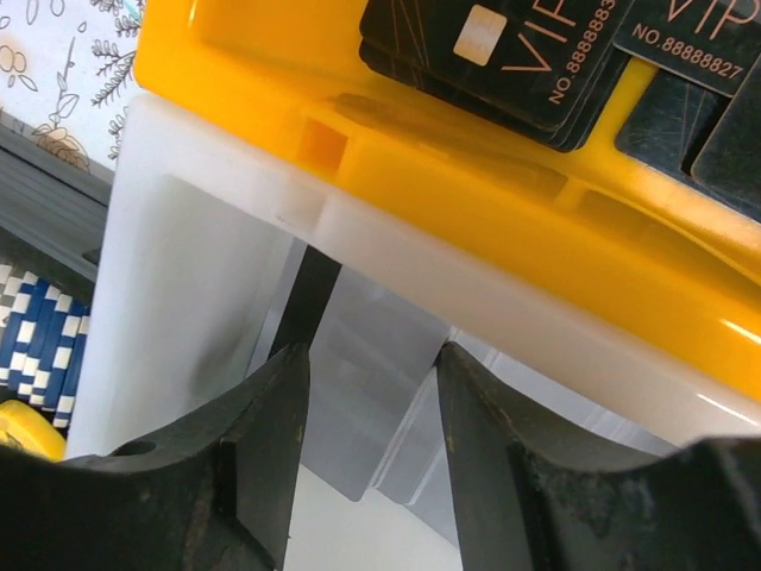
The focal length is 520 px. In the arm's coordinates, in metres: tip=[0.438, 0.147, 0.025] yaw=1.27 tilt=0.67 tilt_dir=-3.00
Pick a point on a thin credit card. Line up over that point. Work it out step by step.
Thin credit card: at (702, 38)
Going straight down, the gripper lands at: (383, 343)
Offset right in the picture: about 0.073 m
Offset up in the picture: about 0.081 m
Picture right, in the arm's axes = (cos(yaw), sin(yaw)) = (cos(1.27), sin(1.27)) = (0.296, 0.955)
Picture up, in the arm's axes = (-sin(yaw), cos(yaw)) = (-0.955, 0.296)
Move = offset right * picture right + offset up * picture up = 0.073 * (0.296, 0.955) + 0.081 * (-0.955, 0.296) = (-0.056, 0.094) m
Goal = tip + move = (0.438, 0.147) + (-0.056, 0.094) = (0.382, 0.241) m
Length of the move = sqrt((-0.056)^2 + 0.094^2) = 0.109 m
Lined up before the move (within 0.02 m)? 0.109 >= 0.02, so no
